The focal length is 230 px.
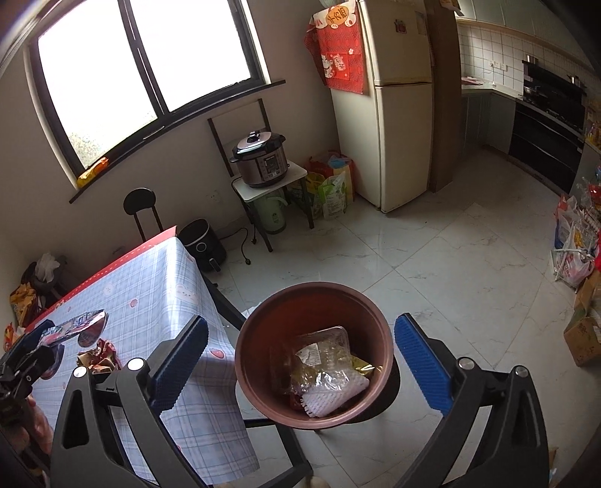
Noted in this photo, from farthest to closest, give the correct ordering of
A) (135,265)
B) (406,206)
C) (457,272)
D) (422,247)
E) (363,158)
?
1. (406,206)
2. (363,158)
3. (422,247)
4. (457,272)
5. (135,265)

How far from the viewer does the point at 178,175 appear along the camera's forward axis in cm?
126.1

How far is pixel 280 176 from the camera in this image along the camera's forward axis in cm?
121.4

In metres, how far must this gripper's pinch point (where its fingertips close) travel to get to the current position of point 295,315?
0.32

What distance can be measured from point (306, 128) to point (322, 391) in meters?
1.58

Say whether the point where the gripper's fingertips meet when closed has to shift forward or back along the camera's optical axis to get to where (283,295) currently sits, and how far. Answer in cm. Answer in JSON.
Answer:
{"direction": "forward", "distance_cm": 28.9}

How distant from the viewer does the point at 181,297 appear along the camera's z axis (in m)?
0.41

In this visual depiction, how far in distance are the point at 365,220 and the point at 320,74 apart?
40.94 inches

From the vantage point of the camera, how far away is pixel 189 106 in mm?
1134

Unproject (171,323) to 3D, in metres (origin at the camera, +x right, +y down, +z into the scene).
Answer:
(-0.225, 0.130, 0.350)

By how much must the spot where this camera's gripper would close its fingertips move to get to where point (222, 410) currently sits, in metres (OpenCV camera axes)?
(-0.123, 0.218, 0.155)

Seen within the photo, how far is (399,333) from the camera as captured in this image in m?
0.10

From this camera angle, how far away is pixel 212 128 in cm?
118.6

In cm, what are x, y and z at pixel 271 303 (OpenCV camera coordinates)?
(-5.1, 9.9, 41.4)

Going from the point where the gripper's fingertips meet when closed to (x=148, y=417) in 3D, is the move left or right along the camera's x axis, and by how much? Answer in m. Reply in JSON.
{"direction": "left", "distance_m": 0.043}

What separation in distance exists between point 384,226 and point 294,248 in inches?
23.72

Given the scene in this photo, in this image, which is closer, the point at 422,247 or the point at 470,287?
the point at 470,287

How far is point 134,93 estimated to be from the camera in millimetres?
891

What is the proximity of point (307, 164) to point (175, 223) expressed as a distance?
3.421ft

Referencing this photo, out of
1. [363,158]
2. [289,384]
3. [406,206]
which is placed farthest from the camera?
[406,206]

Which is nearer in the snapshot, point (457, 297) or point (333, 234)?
point (457, 297)

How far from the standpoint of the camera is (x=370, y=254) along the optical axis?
1.30m

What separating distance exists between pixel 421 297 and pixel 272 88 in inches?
59.10

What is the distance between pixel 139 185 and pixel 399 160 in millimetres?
1601

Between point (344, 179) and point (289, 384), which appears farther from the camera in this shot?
point (344, 179)

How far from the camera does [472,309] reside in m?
0.91

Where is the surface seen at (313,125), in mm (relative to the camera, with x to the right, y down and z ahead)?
(104, -889, 1487)
